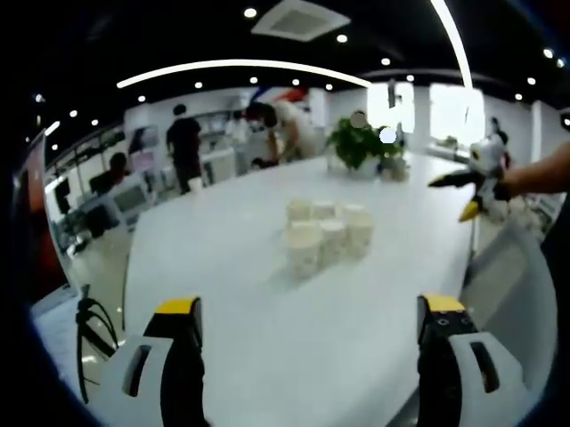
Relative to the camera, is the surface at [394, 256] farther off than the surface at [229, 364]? yes
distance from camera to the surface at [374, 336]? about 22.5 centimeters
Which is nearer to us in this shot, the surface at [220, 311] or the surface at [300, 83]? the surface at [220, 311]
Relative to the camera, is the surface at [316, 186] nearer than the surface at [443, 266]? no
